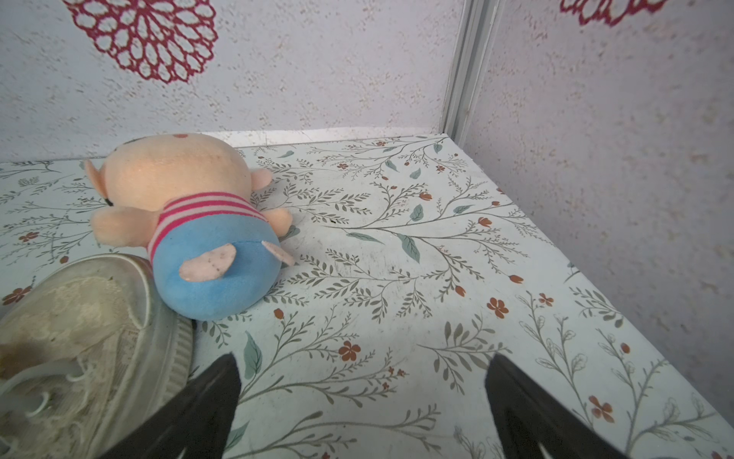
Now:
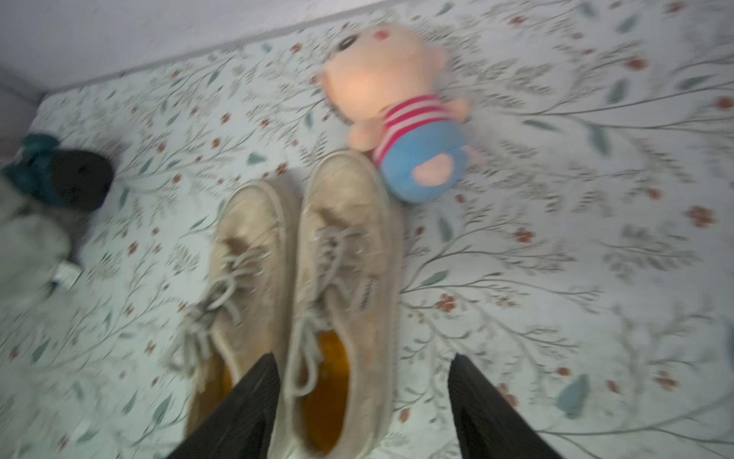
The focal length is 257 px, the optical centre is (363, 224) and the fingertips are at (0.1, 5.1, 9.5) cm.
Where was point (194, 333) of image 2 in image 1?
out of view
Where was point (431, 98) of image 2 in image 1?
[234, 196]
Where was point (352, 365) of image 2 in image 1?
out of view
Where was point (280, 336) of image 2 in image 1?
out of view
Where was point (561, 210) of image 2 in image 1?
[385, 315]
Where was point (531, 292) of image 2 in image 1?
[359, 435]
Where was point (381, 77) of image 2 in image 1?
[166, 168]
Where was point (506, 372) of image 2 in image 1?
out of view
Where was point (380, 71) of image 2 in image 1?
[165, 162]
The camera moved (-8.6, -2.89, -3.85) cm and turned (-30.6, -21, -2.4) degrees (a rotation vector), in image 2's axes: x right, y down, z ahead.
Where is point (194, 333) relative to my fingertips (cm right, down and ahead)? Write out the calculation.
Match in image 1: out of view, so can't triangulate
Depth ≈ 19.2 cm
Right of the camera ≈ -12.7 cm
Down from the camera ≈ 7.6 cm
Offset = (right, down, depth) - fingertips = (-12.7, 7.6, 19.2) - (0.1, 5.1, 9.5) = (-12.8, 2.5, 9.7) cm
Between the fingers? no
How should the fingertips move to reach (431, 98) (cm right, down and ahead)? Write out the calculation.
Match in image 1: (234, 196)
Lens distortion: small
Without the rotation = (234, 196) rotated by (30.6, 21, 2.4) degrees = (328, 40)
Disparity in x = 328 - 431 = -103 px
Pixels from centre = 328 - 363 = -35 px
Depth = (focal length · move right - pixels from centre · move ahead) / disparity = (257 · (-8.6) - (-35) · (-3.85)) / (-103) = (-2210.2 - 134.75) / (-103) = -2344.95 / (-103) = 22.8 cm
Right of the camera ≈ 6.0 cm
Down from the camera ≈ -10.4 cm
Offset = (right, down, depth) - fingertips = (6.0, -10.4, 22.8) - (0.1, 5.1, 9.5) = (5.9, -15.5, 13.3) cm
Between the fingers? no
